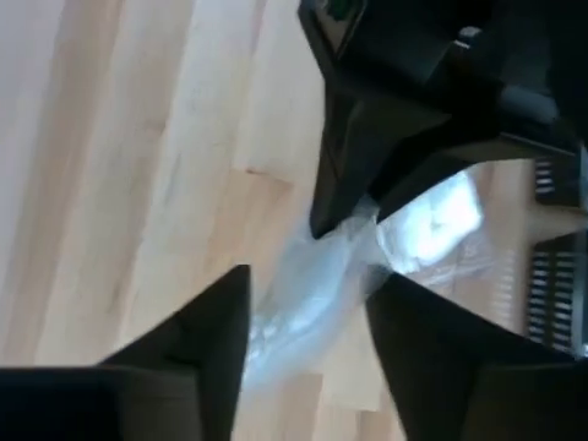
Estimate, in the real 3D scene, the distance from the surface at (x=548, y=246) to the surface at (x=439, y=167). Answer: about 22.4 centimetres
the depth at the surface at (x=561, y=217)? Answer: about 31.0 centimetres
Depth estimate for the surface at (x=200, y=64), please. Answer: about 26.3 centimetres
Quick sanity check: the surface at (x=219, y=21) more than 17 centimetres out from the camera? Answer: yes
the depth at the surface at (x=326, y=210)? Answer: about 14.2 centimetres
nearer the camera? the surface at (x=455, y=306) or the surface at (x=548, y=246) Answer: the surface at (x=455, y=306)
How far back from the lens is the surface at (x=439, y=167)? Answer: about 12.6 centimetres
